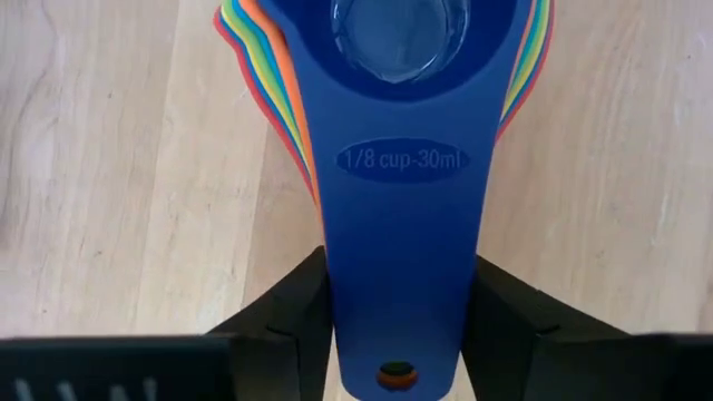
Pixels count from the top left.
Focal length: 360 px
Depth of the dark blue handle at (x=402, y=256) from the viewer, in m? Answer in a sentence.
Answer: From the viewpoint of this photo, the dark blue handle at (x=402, y=256) is 0.078 m away.
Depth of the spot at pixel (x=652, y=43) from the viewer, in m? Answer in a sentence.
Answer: From the viewpoint of this photo, the spot at pixel (x=652, y=43) is 0.141 m away.
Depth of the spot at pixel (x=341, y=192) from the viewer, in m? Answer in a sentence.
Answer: From the viewpoint of this photo, the spot at pixel (x=341, y=192) is 0.072 m away.
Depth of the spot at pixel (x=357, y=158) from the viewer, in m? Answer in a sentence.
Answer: From the viewpoint of this photo, the spot at pixel (x=357, y=158) is 0.068 m away.
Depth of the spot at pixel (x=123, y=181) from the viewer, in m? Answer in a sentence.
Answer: From the viewpoint of this photo, the spot at pixel (x=123, y=181) is 0.157 m away.
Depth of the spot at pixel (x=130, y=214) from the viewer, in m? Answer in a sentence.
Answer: From the viewpoint of this photo, the spot at pixel (x=130, y=214) is 0.157 m away.
